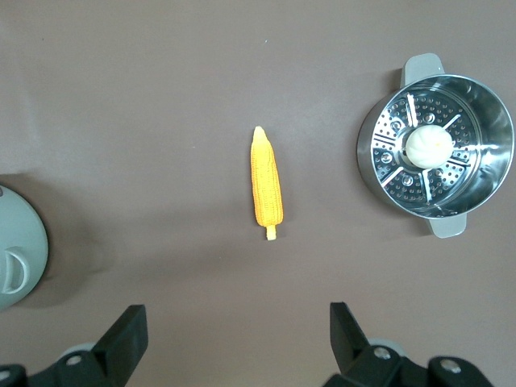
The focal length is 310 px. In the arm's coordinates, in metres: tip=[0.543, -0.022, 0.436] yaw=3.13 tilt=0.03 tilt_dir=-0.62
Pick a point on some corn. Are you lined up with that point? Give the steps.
Corn: at (268, 205)
Going straight down, the gripper lands at: (256, 205)
Offset right in the picture ≈ 0.020 m
Offset up in the picture ≈ 0.001 m
Picture right, in the arm's axes = (cos(yaw), sin(yaw)) = (cos(3.13), sin(3.13)) = (-1.000, 0.012)
Picture up, in the arm's axes = (-sin(yaw), cos(yaw)) = (-0.012, -1.000)
Move = offset right × picture right + offset up × picture up = 0.020 × (-1.000, 0.012) + 0.001 × (-0.012, -1.000) = (-0.020, -0.001) m
Goal = tip + move = (0.543, -0.022) + (-0.020, -0.001) = (0.523, -0.023) m
Length of the move = √((-0.020)² + (-0.001)²) = 0.02002 m
Lined up (within 0.02 m)? 0.02002 ≥ 0.02, so no
